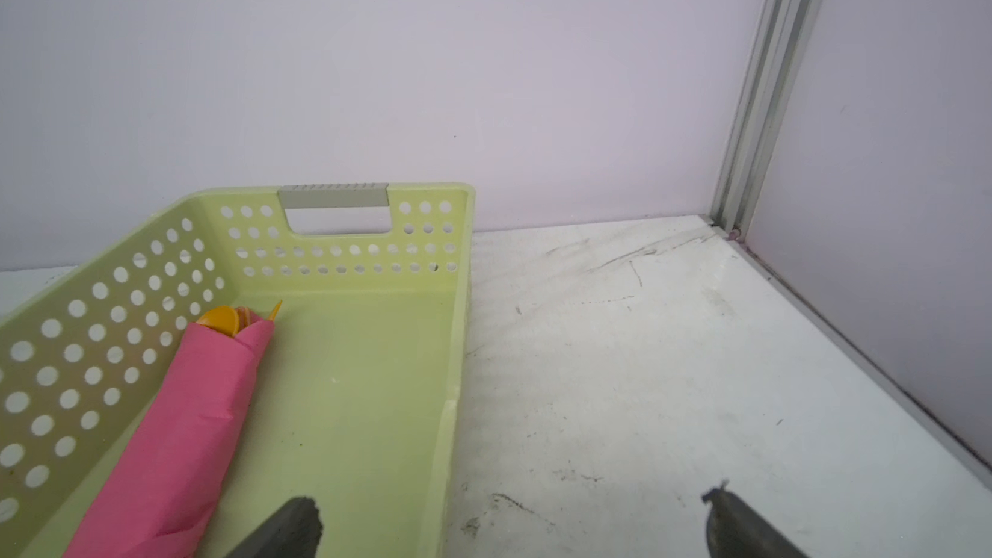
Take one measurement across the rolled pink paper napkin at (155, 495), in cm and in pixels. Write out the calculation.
True span ≈ 5.0 cm
Edge pixels: (112, 471), (207, 524)
Span in pixels = √((207 - 112)² + (524 - 471)²) = 109 px
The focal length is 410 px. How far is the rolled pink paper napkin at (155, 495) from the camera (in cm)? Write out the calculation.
Distance from the camera = focal length · true span / span in pixels = 410 · 5.0 / 109 = 18.8 cm
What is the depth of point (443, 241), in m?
0.310
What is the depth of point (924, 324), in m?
0.276
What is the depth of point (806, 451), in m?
0.216
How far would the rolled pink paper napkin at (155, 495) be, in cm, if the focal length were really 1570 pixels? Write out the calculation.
Distance from the camera = focal length · true span / span in pixels = 1570 · 5.0 / 109 = 72.0 cm
